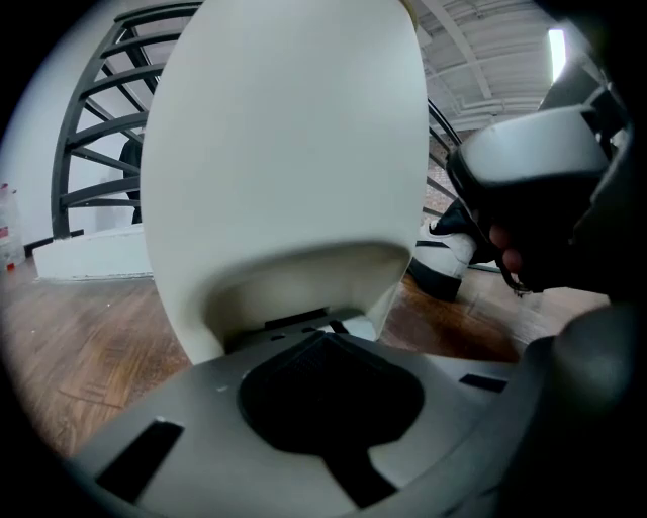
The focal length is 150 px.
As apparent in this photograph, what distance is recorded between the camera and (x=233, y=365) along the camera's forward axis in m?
0.060

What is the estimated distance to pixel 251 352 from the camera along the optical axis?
0.075 m

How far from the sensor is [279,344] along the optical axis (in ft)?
0.282

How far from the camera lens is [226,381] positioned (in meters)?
0.047

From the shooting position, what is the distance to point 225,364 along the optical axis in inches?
2.36

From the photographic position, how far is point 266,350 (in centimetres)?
7.8

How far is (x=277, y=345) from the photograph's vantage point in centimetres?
8.5

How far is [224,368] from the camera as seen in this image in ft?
0.185
